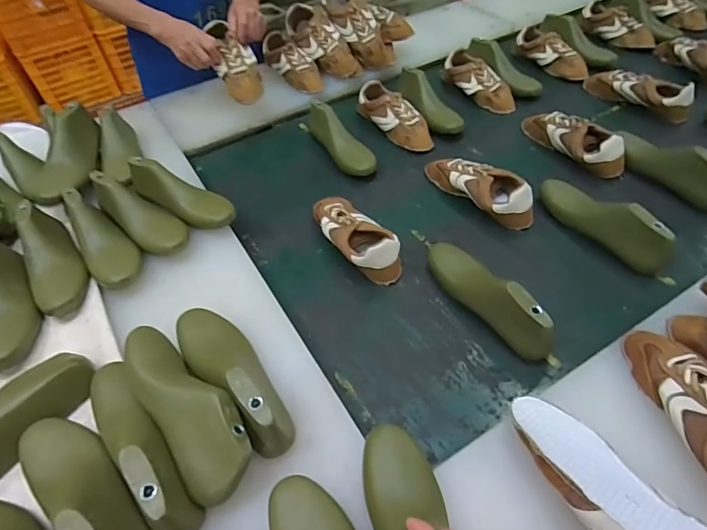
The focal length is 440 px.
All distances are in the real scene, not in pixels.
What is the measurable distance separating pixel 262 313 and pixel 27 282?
0.386 metres

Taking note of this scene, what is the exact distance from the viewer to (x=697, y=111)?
3.670ft

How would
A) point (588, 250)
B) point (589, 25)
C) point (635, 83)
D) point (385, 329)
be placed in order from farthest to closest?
point (589, 25) → point (635, 83) → point (588, 250) → point (385, 329)

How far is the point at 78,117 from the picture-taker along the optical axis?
868mm

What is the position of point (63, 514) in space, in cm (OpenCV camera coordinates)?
(-27.6, 23.8, 42.1)

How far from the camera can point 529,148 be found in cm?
98.2

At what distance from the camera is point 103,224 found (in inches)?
28.99

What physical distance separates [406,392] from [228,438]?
0.255 m

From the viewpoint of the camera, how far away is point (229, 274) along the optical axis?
28.54 inches

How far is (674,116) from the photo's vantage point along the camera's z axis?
1.002 meters

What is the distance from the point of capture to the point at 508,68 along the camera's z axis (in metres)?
1.136

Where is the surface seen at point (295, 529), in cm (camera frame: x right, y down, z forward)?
(-6.0, 27.6, 46.0)

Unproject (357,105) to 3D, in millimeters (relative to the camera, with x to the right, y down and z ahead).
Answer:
(10, -393, 1092)

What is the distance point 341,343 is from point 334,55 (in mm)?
774

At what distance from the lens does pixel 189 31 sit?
94.4cm

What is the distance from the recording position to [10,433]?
1.758 feet

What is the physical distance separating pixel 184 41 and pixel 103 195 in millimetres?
405

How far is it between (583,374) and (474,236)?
11.99 inches

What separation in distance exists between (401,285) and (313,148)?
455 mm

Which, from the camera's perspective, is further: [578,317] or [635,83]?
[635,83]

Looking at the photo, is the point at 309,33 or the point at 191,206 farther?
the point at 309,33

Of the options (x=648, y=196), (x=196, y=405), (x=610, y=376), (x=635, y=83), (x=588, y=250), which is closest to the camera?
(x=196, y=405)
